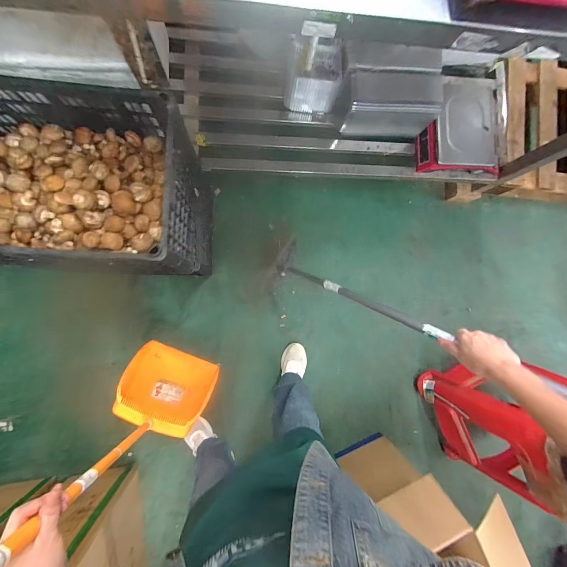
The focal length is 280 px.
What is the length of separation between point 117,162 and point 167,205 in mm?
269

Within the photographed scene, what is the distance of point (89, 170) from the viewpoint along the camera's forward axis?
0.70 m

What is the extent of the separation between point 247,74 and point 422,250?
1054 millimetres

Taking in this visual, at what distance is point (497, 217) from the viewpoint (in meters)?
1.43

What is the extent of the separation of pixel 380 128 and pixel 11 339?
5.392ft

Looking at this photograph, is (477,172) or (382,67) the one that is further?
(477,172)

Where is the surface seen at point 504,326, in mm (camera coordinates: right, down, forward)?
(1004, 197, 1288)

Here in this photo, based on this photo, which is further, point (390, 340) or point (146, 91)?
point (390, 340)

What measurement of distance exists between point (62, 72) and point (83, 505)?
4.133 feet

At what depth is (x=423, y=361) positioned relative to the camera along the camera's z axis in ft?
4.20

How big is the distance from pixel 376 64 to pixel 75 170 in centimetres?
102.0

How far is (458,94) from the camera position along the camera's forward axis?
112.7cm

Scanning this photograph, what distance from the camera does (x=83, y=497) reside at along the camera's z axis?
0.94 metres

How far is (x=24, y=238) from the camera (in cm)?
71.0

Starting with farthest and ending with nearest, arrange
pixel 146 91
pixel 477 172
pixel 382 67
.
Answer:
pixel 477 172
pixel 382 67
pixel 146 91

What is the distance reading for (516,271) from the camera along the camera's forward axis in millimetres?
1444

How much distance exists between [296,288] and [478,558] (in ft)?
3.06

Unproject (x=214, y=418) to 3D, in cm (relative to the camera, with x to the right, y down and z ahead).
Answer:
(-28.6, 55.6, 117.1)

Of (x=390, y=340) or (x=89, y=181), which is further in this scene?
(x=390, y=340)

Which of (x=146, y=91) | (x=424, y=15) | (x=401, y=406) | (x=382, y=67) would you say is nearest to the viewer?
(x=424, y=15)

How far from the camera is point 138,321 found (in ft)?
3.88

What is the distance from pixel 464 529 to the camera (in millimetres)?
722

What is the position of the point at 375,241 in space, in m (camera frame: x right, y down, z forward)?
(0.428, -0.193, 1.313)
